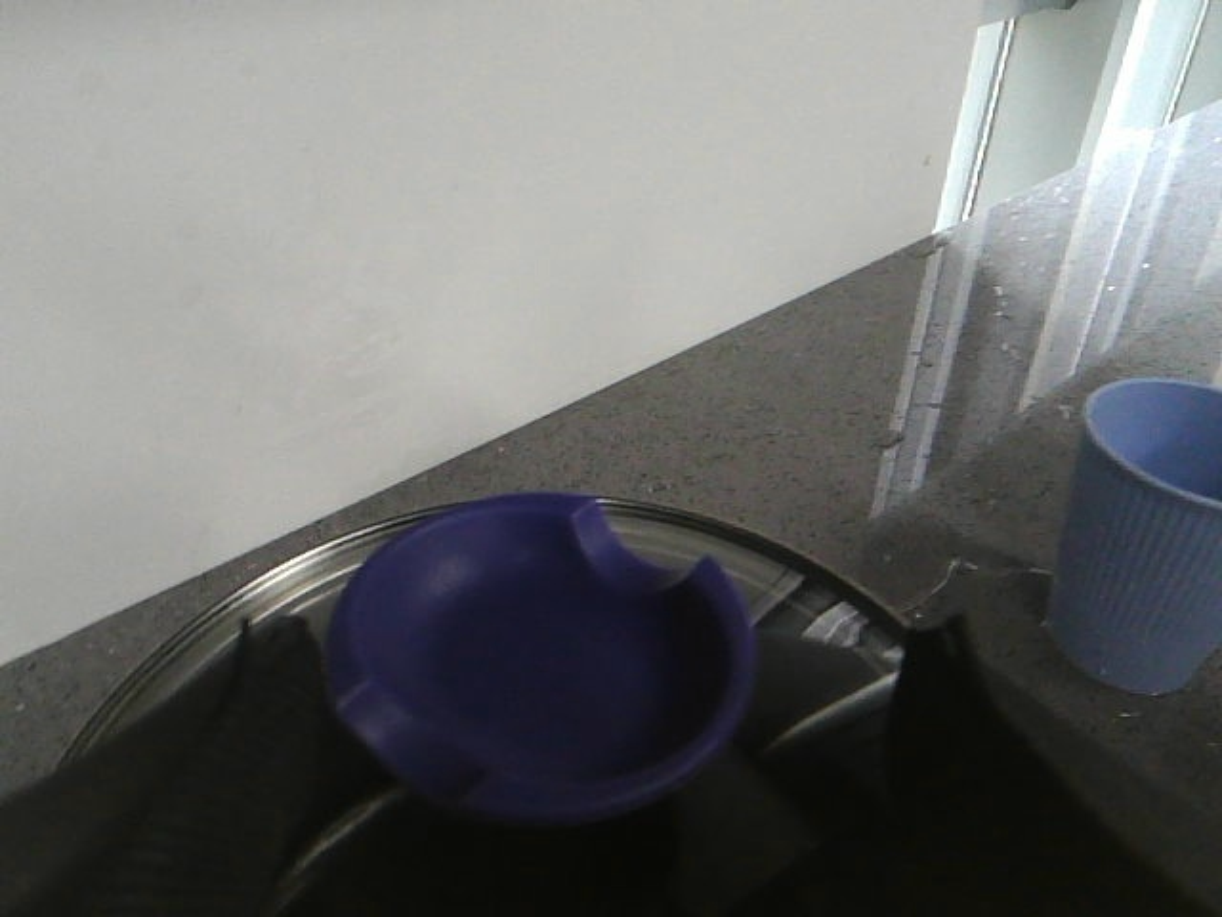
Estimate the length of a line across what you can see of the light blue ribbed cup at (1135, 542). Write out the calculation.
True size ≈ 11.9 cm
Opposite edges: (1135, 379), (1135, 692)
Size in pixels = 692 - 379 = 313 px
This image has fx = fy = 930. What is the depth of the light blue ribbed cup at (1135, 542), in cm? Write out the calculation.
Distance from the camera = focal length · true size / size in pixels = 930 · 11.9 / 313 = 35.4 cm
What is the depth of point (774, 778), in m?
0.18
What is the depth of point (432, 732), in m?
0.13
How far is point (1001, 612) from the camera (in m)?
0.40
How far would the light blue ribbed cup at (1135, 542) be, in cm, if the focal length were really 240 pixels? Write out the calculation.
Distance from the camera = focal length · true size / size in pixels = 240 · 11.9 / 313 = 9.1 cm
